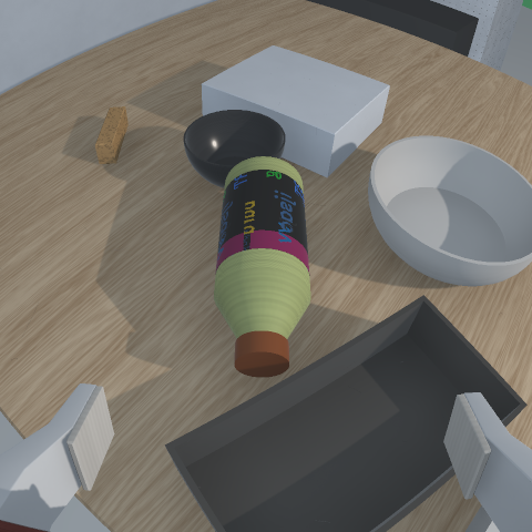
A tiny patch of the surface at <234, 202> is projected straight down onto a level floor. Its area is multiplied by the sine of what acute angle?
46°
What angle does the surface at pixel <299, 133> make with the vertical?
0°
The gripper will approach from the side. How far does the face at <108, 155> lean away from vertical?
0°
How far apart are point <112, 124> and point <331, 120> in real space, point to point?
20 centimetres
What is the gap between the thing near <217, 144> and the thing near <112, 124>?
7 centimetres
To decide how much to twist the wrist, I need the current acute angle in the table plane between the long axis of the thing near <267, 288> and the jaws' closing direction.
88°
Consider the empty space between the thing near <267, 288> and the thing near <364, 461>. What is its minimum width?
1 centimetre
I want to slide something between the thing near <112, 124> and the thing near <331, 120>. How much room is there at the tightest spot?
8 centimetres
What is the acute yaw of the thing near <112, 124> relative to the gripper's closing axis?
84°
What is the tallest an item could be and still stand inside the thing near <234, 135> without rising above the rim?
4 centimetres
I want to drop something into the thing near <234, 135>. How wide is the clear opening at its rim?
8 centimetres
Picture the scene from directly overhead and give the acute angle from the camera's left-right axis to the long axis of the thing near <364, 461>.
33°
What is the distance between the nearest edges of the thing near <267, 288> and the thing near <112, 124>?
12 centimetres
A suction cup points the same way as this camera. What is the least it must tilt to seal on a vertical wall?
50°
